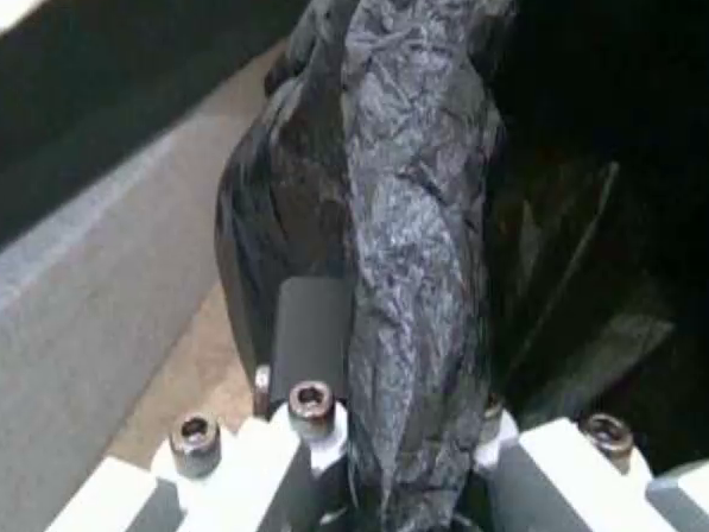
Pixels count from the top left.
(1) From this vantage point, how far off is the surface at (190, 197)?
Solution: That's 0.538 metres.
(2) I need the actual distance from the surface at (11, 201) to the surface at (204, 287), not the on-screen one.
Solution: Looks like 0.253 metres.
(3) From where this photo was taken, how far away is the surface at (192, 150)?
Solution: Maybe 0.526 metres.
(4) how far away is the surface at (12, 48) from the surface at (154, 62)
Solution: About 0.124 metres, straight-line.
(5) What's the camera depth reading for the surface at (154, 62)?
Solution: About 0.436 metres from the camera.
